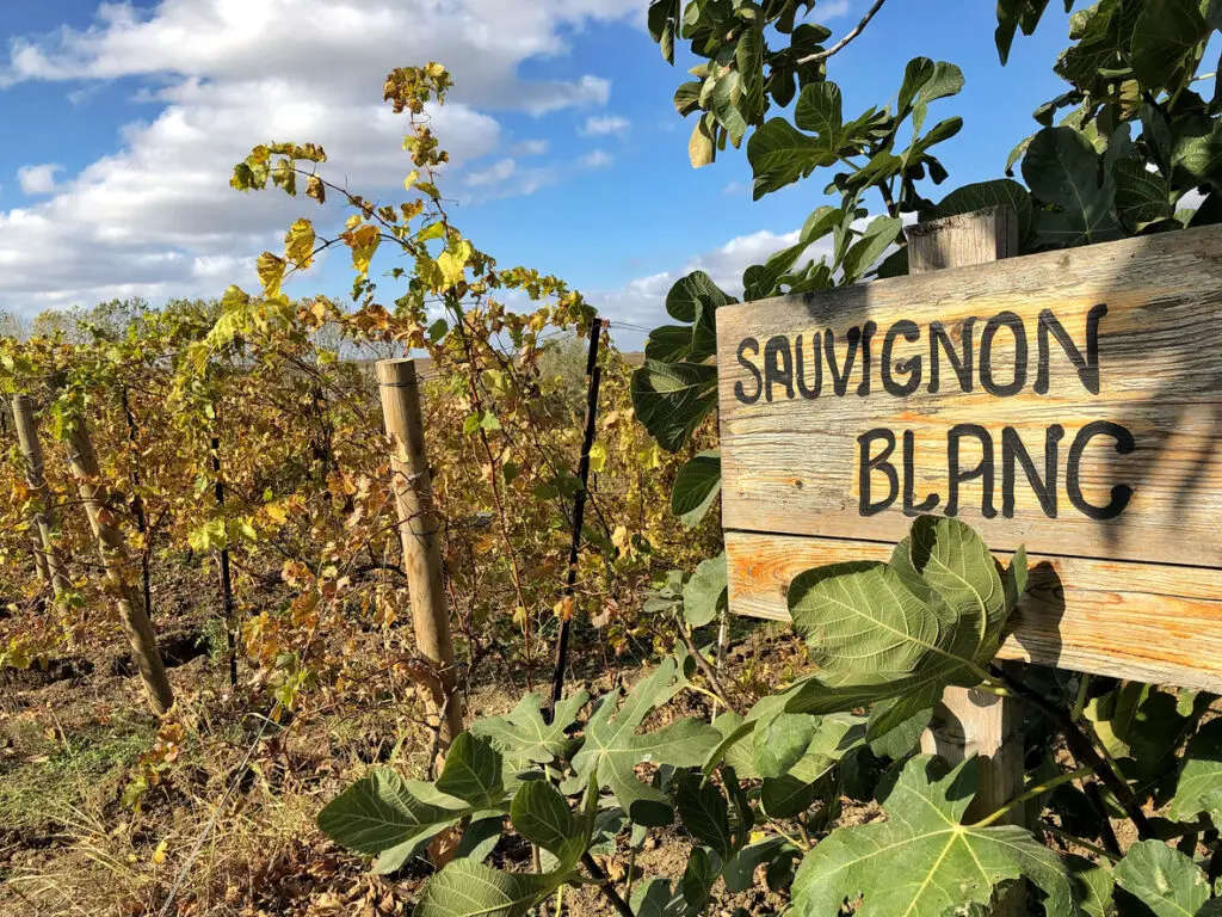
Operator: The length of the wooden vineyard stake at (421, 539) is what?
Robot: It measures roughly 1.44 m.
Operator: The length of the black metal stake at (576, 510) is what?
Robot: It measures roughly 1.71 m.
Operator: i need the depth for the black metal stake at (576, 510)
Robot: Close to 4.62 m.
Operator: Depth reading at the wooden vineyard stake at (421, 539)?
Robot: Depth: 4.04 m.
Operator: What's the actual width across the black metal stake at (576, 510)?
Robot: Something like 0.05 m.
